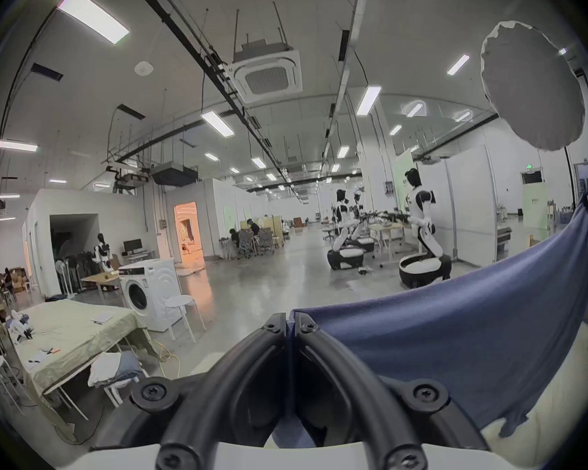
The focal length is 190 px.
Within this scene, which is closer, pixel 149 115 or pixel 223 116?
pixel 223 116

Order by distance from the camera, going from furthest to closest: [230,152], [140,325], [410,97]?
[230,152] > [410,97] > [140,325]

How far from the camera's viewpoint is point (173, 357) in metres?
1.355

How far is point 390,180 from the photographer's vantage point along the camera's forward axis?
5416 millimetres

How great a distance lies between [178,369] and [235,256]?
227.95 inches

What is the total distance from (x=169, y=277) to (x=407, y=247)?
5018 millimetres

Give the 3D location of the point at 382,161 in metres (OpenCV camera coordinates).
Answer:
(2.813, -2.333, 5.411)

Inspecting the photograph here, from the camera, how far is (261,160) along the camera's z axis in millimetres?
7240

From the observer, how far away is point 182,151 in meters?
6.959

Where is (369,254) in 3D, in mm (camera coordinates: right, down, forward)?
(1844, 469, 4481)

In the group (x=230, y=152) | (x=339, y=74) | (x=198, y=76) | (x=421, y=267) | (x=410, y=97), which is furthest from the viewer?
(x=230, y=152)

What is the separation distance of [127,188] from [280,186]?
6367 mm

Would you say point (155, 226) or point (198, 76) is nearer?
point (198, 76)

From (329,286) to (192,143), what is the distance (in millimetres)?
8179

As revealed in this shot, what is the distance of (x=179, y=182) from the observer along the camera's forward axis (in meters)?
6.194

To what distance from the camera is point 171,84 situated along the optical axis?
340.9 cm

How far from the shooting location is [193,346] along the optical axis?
1579mm

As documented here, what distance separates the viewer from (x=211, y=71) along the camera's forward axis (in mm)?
2085

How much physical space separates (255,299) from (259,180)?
6.470 metres

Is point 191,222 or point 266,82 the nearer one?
point 266,82

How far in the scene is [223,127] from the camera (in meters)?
3.767

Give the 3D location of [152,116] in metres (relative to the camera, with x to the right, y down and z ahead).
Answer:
(-4.703, -3.918, 4.435)

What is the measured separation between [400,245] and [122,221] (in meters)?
8.985
